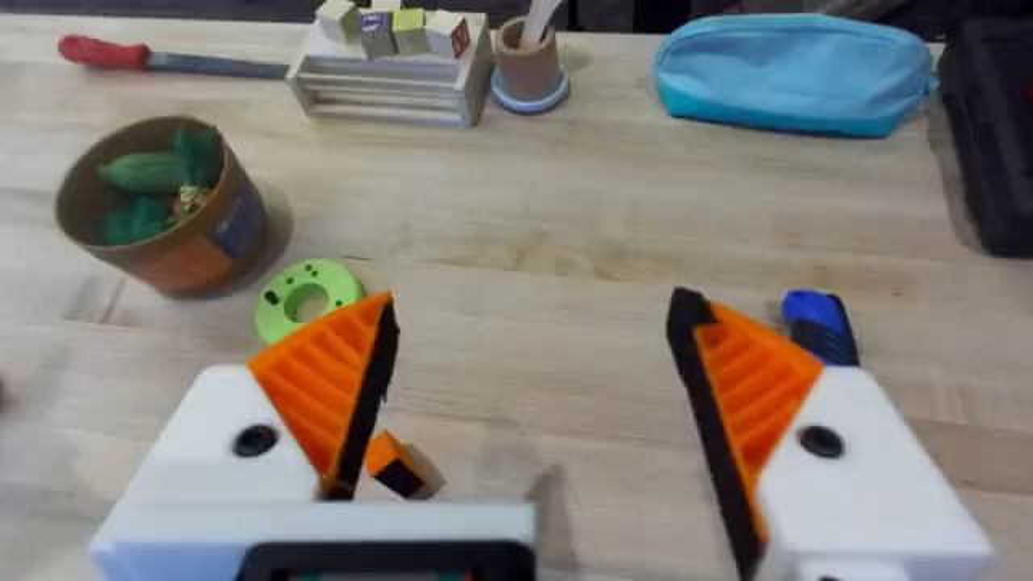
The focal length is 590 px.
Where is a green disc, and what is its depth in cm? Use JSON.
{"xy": [313, 280], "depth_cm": 50.3}
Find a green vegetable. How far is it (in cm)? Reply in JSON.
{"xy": [149, 175], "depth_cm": 50.0}
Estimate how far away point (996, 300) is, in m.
0.463
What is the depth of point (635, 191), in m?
0.544
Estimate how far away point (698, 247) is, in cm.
51.0
